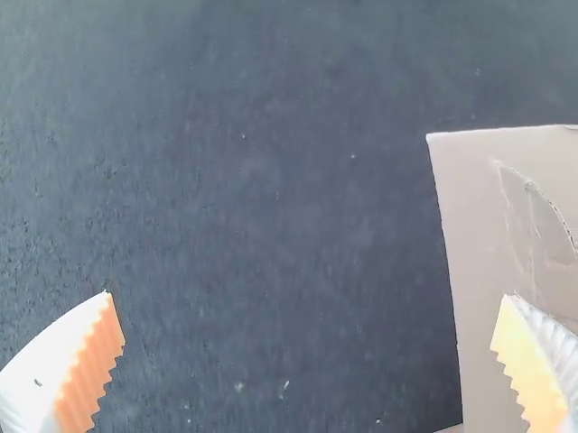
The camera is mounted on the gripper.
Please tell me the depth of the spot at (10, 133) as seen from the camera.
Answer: ~31.2 cm
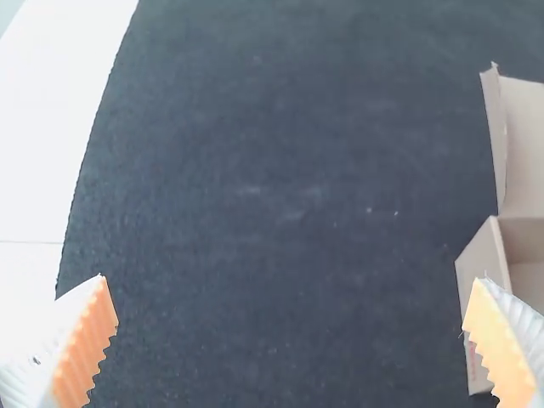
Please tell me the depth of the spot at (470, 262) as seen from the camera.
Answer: ~37.3 cm
